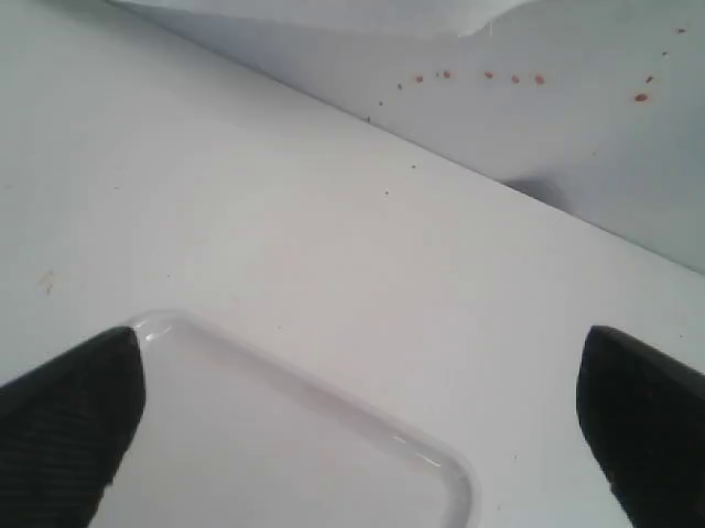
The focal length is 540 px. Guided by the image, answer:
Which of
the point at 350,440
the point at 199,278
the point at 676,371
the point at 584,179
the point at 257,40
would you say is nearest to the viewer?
the point at 676,371

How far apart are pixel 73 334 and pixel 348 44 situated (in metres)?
0.357

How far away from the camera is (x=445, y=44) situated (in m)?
0.483

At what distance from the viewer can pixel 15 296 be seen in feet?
1.294

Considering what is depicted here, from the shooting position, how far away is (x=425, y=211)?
1.691ft

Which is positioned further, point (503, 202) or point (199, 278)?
point (503, 202)

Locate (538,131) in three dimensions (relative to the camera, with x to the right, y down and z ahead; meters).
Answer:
(0.169, -0.101, 0.496)

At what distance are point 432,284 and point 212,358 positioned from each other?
0.188 metres

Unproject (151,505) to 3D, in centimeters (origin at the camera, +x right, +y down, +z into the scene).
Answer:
(-11.6, 15.3, 31.8)

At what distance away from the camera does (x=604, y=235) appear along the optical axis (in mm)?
528

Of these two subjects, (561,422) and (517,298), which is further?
(517,298)

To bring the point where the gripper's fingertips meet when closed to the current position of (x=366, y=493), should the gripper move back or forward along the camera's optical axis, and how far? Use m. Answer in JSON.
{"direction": "forward", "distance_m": 0.219}

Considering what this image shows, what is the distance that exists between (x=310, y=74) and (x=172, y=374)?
35.7cm

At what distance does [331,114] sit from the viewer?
595 mm

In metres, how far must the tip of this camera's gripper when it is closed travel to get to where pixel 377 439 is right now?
0.260

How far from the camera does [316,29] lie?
1.771ft

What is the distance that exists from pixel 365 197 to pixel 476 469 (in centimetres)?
25.8

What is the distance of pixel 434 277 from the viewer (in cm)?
46.3

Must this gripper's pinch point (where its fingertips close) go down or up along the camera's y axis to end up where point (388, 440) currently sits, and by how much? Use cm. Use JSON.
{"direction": "down", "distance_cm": 9.8}

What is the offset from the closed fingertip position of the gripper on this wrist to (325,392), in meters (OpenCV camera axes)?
(-0.020, 0.070, 0.257)

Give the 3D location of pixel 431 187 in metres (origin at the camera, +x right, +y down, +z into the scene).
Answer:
(0.079, -0.055, 0.540)

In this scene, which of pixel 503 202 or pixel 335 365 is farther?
pixel 503 202

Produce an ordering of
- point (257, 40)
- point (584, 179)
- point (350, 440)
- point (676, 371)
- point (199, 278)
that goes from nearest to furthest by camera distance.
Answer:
point (676, 371), point (350, 440), point (199, 278), point (584, 179), point (257, 40)

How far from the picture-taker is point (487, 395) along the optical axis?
397mm

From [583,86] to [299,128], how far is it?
0.274 meters

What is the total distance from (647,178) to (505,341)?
195 millimetres

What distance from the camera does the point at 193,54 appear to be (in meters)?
0.629
